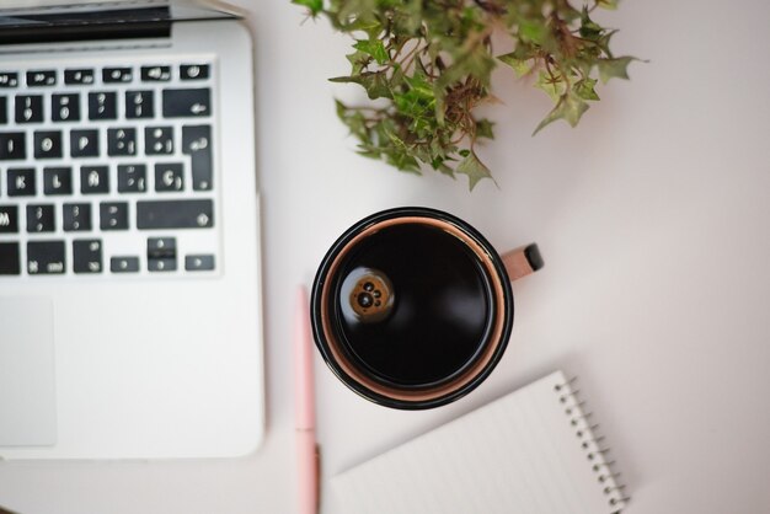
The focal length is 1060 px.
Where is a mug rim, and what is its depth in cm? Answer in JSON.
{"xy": [495, 293], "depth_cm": 49.1}
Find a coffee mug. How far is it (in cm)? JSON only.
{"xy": [415, 308], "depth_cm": 52.6}
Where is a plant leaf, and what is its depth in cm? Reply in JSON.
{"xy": [565, 111], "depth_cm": 45.2}
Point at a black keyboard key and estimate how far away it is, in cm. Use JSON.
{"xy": [175, 214], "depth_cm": 52.9}
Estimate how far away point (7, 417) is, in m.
0.55
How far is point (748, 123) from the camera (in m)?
0.55
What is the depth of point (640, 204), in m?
0.55
